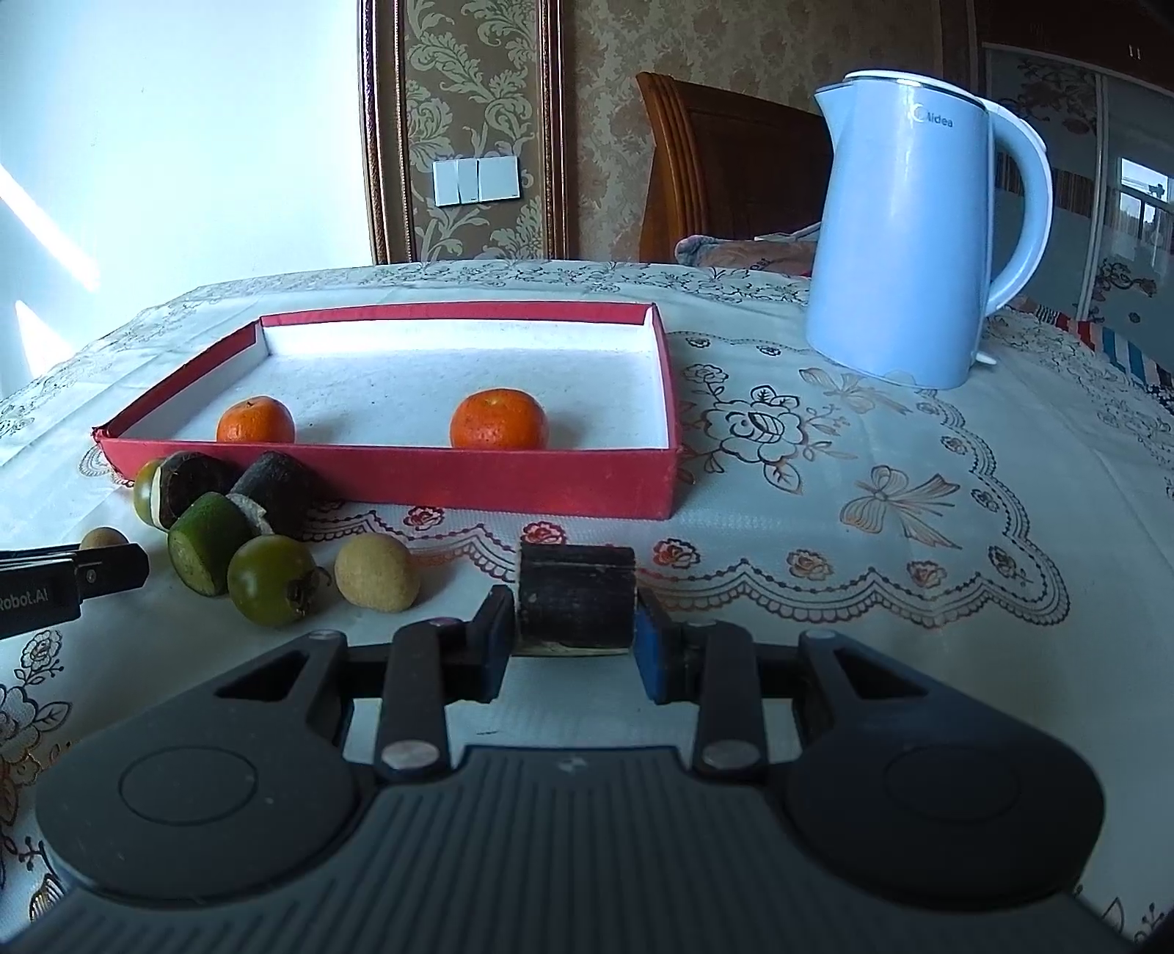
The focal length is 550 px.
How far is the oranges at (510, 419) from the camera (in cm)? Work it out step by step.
True size ≈ 4.3 cm
Edge pixels: (451, 419), (547, 419)
Size in the image = 547 − 451 = 96 px
Depth = focal length × true size ÷ size in the image = 550 × 4.3 ÷ 96 = 24.6 cm
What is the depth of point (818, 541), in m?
0.207
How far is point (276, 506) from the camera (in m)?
0.198
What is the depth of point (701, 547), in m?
0.209
